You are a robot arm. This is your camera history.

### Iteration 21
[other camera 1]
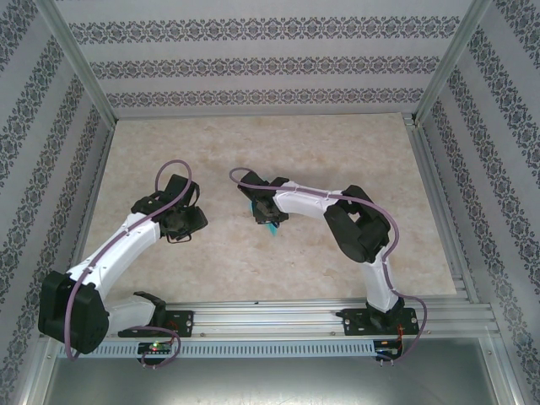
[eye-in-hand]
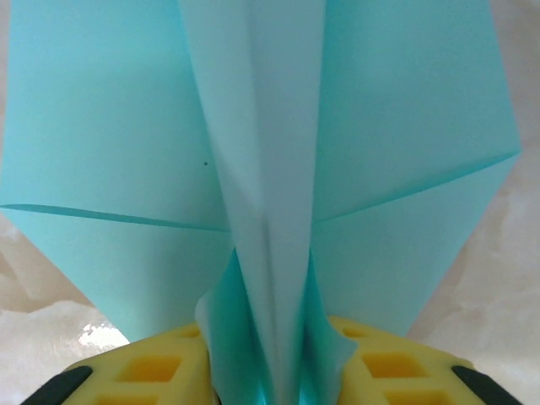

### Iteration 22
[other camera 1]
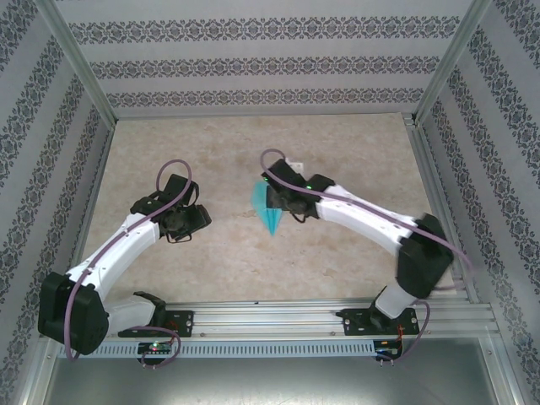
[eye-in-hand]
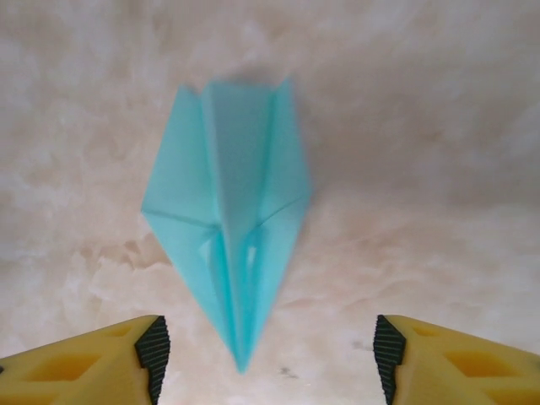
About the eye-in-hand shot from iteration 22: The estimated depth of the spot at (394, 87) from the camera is 9.5 inches.
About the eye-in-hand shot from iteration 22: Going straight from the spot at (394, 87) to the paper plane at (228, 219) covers 6.0 inches.
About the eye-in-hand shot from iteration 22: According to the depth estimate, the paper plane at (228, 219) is 9.1 inches from the camera.
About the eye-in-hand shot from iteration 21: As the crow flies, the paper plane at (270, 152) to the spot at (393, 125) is 1.3 inches.
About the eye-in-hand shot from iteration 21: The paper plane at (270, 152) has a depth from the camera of 3.4 inches.
